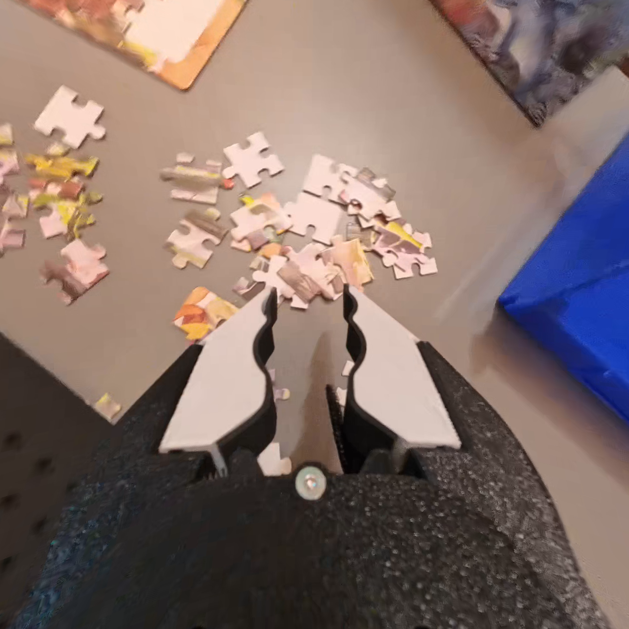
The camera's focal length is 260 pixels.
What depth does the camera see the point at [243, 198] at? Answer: 0.19 meters.
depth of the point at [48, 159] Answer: 0.18 meters.
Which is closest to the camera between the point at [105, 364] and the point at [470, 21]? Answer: The point at [105, 364].
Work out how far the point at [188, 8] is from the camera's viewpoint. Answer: 0.20 meters.
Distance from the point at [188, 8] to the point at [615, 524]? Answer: 0.51 meters.
